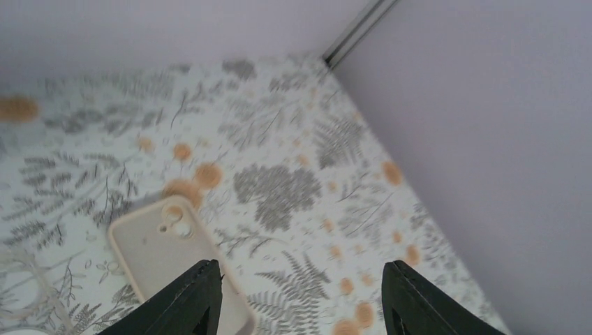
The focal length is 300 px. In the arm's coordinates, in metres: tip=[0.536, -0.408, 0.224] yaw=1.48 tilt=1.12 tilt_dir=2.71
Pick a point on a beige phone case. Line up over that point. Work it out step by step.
Beige phone case: pixel (161, 241)
Going straight down, the gripper lands at: (157, 329)
Offset right in the picture ≈ -0.014 m
Offset up in the picture ≈ 0.072 m
Picture right, in the arm's axes = (cos(yaw), sin(yaw)) = (cos(1.48), sin(1.48)) = (0.091, 0.996)
Picture up, in the arm's axes = (-sin(yaw), cos(yaw)) = (-0.996, 0.091)
Move = offset right × picture right + offset up × picture up = -0.014 × (0.091, 0.996) + 0.072 × (-0.996, 0.091) = (-0.073, -0.007) m
Goal = tip + move = (0.536, -0.408) + (-0.073, -0.007) = (0.463, -0.415) m
Distance to move = √((-0.073)² + (-0.007)²) = 0.073 m
Lined up before moving (within 0.02 m)? 0.073 ≥ 0.02, so no
